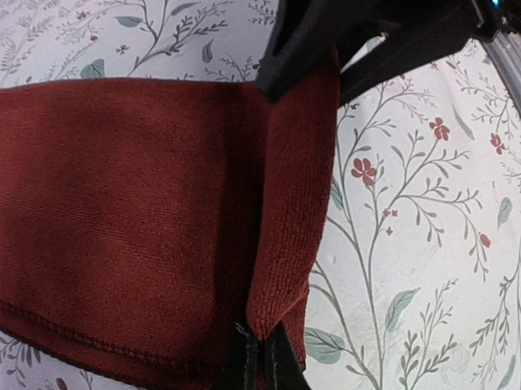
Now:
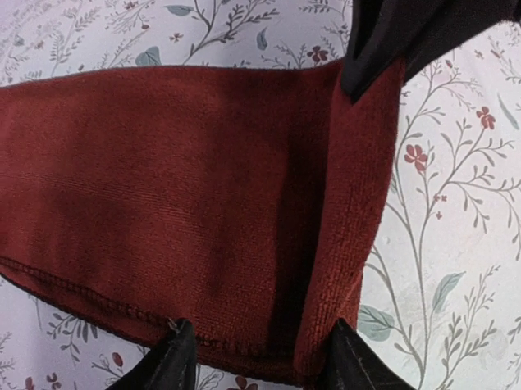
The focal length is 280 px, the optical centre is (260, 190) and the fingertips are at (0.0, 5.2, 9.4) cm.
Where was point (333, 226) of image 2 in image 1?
[269, 243]
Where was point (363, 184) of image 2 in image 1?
[299, 199]
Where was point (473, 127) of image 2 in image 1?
[426, 139]
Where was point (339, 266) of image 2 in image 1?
[275, 283]
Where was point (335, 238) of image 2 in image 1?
[271, 255]
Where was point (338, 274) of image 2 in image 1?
[274, 291]
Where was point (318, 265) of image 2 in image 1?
[255, 282]
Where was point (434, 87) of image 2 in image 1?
[385, 99]
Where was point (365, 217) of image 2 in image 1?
[302, 234]
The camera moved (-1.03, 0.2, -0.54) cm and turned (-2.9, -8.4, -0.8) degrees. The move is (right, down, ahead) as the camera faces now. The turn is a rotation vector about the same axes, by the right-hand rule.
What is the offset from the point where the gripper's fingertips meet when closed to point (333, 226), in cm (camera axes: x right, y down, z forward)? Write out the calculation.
In image 1: (269, 243)
Lens distortion: too large to triangulate
Depth by eye ≈ 9.3 cm
Right of the camera = (x − centre x) × depth ÷ focal length = (333 − 260) × 9.3 ÷ 280 = 2.4 cm
Down from the camera = (y − centre y) × depth ÷ focal length = (226 − 190) × 9.3 ÷ 280 = 1.2 cm
Offset = (right, down, depth) − fingertips = (2.4, 1.2, 9.3) − (0.0, 5.2, 9.4) = (2.4, -4.0, -0.1) cm
If I closed now, would that point be between the fingertips? no
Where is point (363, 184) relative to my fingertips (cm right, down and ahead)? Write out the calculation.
In image 1: (299, 199)
Lens distortion: too large to triangulate
Depth by eye ≈ 9.1 cm
Right of the camera = (x − centre x) × depth ÷ focal length = (363 − 260) × 9.1 ÷ 280 = 3.3 cm
Down from the camera = (y − centre y) × depth ÷ focal length = (184 − 190) × 9.1 ÷ 280 = -0.2 cm
Offset = (right, down, depth) − fingertips = (3.3, -0.2, 9.1) − (0.0, 5.2, 9.4) = (3.3, -5.4, -0.3) cm
If I closed now, would that point be between the fingertips? no
